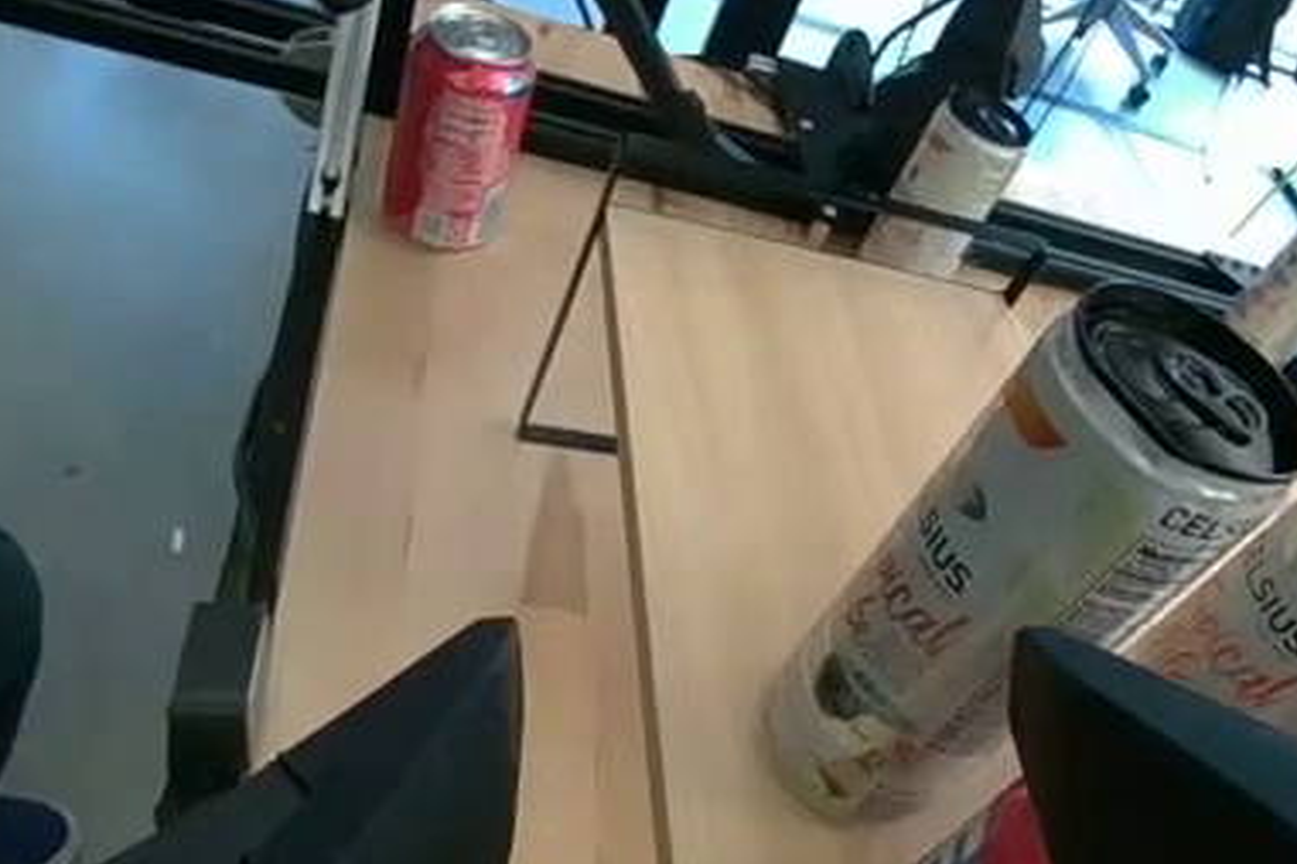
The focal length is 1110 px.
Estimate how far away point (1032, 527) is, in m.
0.223
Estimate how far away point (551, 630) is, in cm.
49.4
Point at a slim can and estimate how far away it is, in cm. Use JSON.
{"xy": [1124, 462], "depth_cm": 20.5}
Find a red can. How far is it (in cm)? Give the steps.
Pixel: (472, 59)
Edges: (430, 247), (486, 11)
Span in pixels = √((486 - 430)² + (247 - 11)²) = 243 px
Real span ≈ 12.7 cm
Depth = focal length · real span / span in pixels = 1110 · 12.7 / 243 = 58.0 cm
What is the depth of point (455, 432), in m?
0.548
